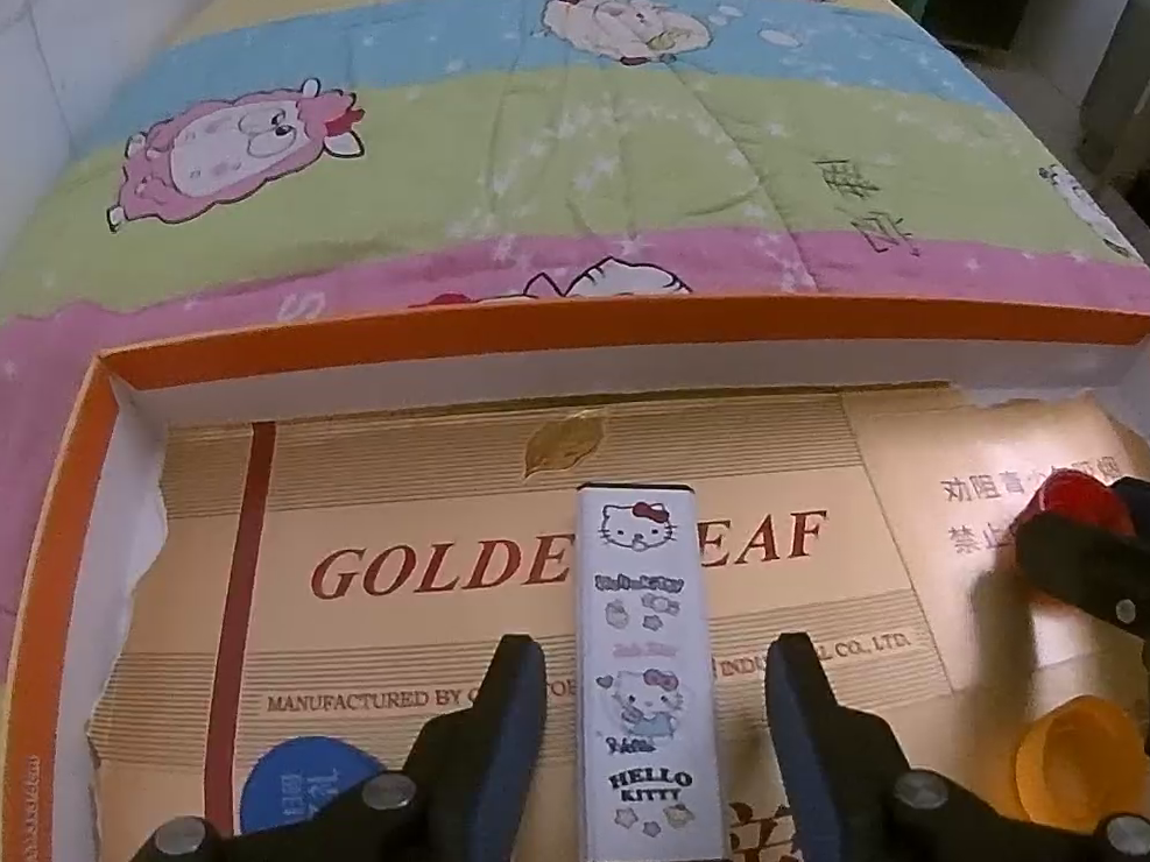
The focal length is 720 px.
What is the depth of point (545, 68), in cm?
28.0
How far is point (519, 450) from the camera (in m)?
0.16
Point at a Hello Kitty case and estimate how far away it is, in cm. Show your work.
Location: (646, 662)
Edges: (578, 677), (711, 674)
Size in pixels = √((711 - 578)² + (677 - 674)²) = 133 px
Physical size ≈ 2.3 cm
Distance from the camera = focal length × physical size / size in pixels = 720 × 2.3 / 133 = 12.5 cm
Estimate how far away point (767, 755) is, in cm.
12.5
